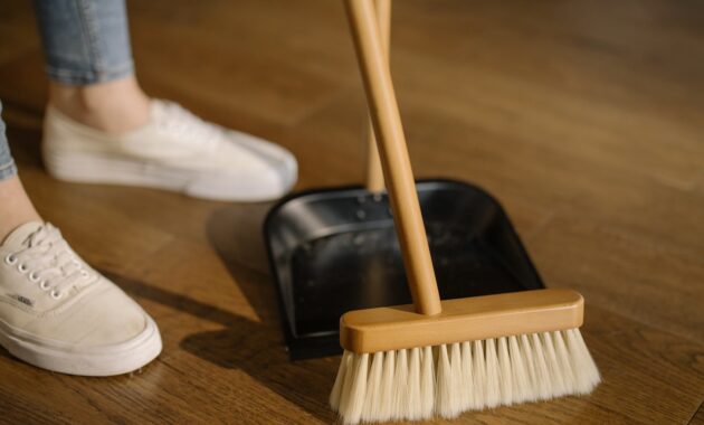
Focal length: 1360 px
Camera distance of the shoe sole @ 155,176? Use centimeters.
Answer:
The camera is 142.0 cm from the shoe sole @ 155,176.
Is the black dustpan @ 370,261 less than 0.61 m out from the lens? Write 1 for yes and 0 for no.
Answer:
0
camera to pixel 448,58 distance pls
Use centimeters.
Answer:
Around 171.6 cm.
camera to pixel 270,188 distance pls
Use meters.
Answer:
Close to 1.409 m.
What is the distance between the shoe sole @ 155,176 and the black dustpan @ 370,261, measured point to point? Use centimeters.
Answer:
About 26.0 cm apart.
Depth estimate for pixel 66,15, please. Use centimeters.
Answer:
Pixel 66,15 sits about 133.2 cm away.
